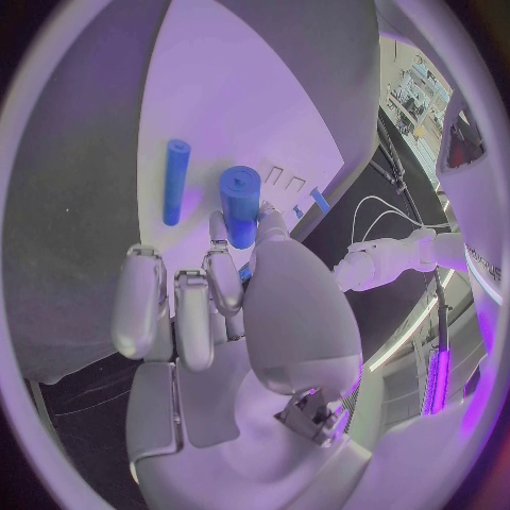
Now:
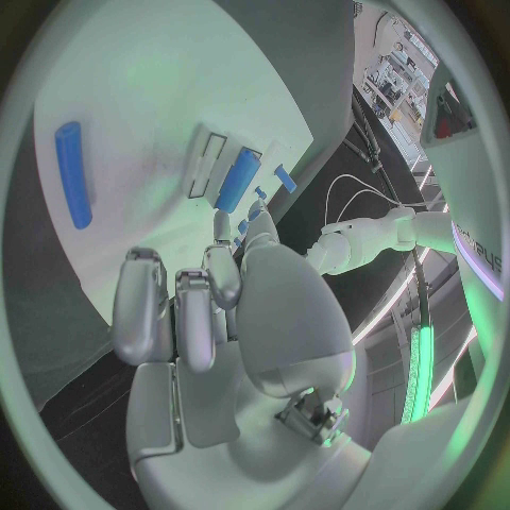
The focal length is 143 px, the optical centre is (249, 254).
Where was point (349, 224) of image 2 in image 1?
[373, 244]
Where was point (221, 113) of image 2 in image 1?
[281, 145]
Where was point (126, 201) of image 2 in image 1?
[203, 203]
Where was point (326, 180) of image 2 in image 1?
[354, 201]
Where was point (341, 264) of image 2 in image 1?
[365, 281]
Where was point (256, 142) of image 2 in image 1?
[300, 168]
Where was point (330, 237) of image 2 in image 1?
[356, 255]
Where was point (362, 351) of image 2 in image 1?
[380, 378]
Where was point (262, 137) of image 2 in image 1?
[306, 164]
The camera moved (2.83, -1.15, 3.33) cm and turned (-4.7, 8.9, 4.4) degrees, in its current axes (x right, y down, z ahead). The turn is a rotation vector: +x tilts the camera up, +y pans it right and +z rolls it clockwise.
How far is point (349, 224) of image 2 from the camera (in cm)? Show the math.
Same point in image 1: (373, 244)
Lens distortion: too large to triangulate
Estimated depth ~ 32.8 cm
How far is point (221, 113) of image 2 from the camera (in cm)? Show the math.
Same point in image 1: (281, 145)
Lens distortion: too large to triangulate
Estimated depth ~ 9.2 cm
